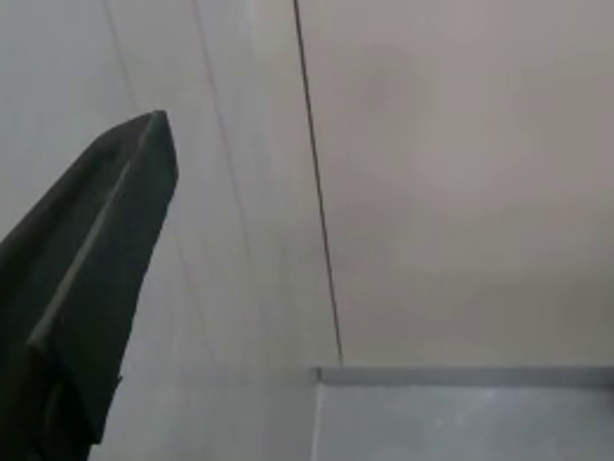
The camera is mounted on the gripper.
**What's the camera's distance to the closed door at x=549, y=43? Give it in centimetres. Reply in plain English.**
Depth: 48.2 cm.

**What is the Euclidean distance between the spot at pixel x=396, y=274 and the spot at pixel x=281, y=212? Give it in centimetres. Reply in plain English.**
roughly 12.1 cm

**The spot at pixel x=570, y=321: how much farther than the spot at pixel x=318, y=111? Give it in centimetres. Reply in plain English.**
Roughly 13.8 cm farther from the camera.

